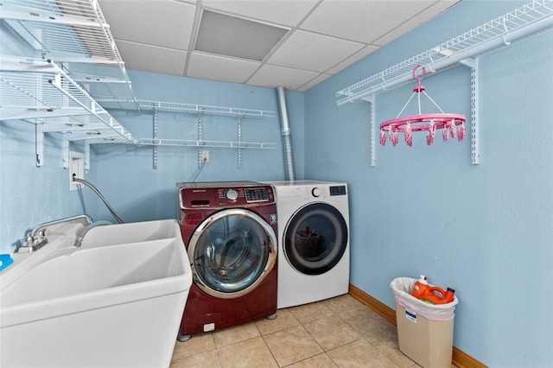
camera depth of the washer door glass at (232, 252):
210 centimetres
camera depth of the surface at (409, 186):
202 centimetres
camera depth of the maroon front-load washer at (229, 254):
209 centimetres
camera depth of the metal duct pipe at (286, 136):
298 centimetres
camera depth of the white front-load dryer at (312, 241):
239 centimetres
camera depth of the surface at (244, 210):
205 centimetres
